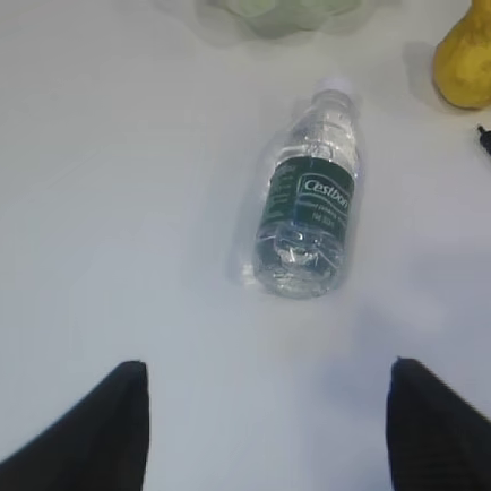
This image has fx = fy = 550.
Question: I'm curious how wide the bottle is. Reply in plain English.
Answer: Just about 2.4 inches.

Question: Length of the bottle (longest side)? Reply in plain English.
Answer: I'd guess 6.5 inches.

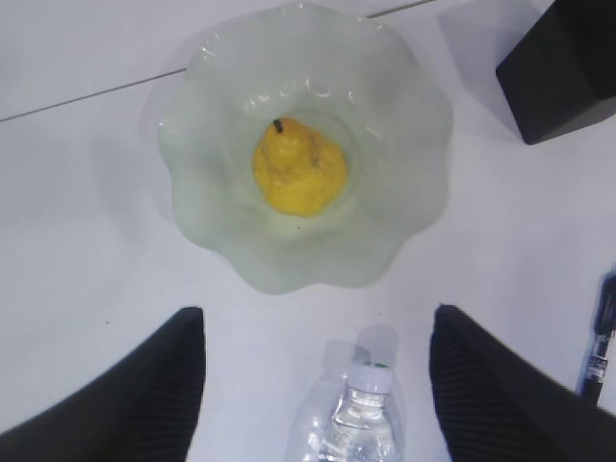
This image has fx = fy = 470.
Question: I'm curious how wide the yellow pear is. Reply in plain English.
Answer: Just about 2.8 inches.

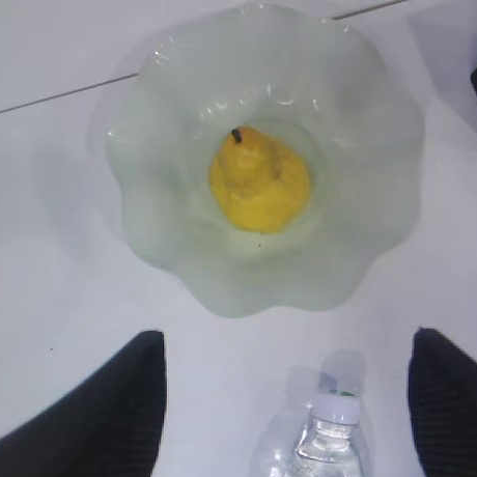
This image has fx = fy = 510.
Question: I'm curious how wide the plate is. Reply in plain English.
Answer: Just about 8.2 inches.

